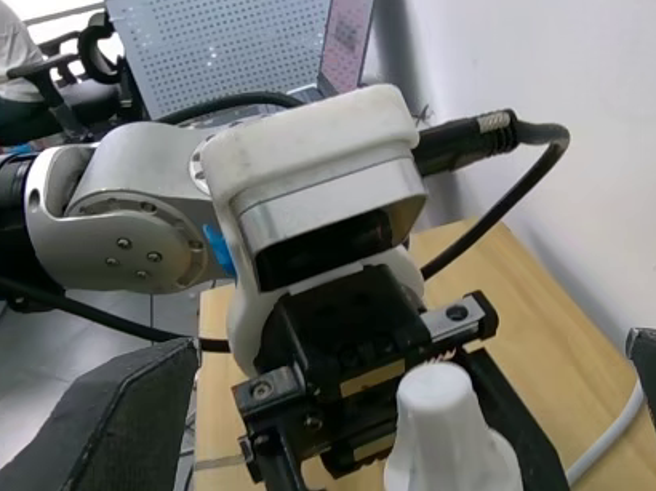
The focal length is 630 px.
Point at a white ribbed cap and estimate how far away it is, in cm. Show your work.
Position in the image: (453, 485)
Edge pixels: (386, 488), (517, 464)
Size in pixels = √((517 - 386)² + (488 - 464)²) = 133 px
True size ≈ 2.5 cm
Depth = focal length × true size / size in pixels = 630 × 2.5 / 133 = 11.8 cm
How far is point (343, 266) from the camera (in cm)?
17.5
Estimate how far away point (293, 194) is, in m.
0.134
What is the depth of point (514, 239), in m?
0.601
